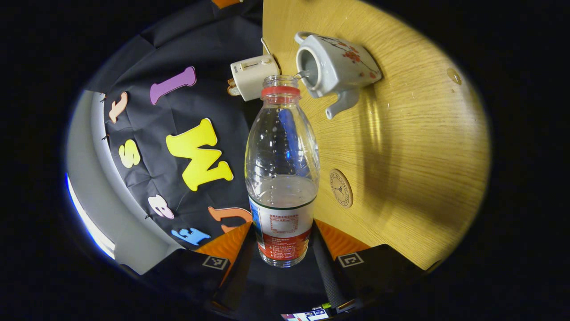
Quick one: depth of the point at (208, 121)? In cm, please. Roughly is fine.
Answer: 55
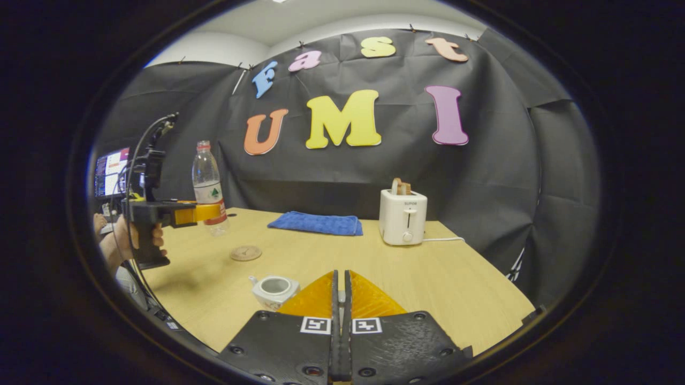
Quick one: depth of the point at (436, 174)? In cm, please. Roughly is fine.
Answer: 60
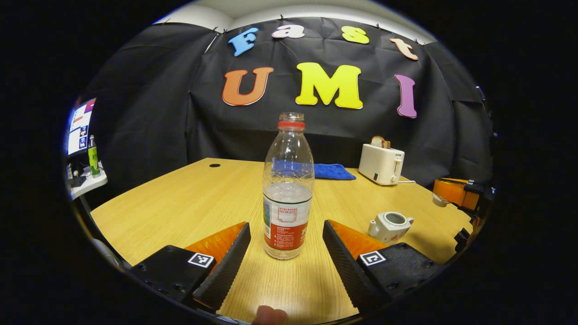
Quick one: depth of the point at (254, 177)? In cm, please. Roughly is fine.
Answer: 50
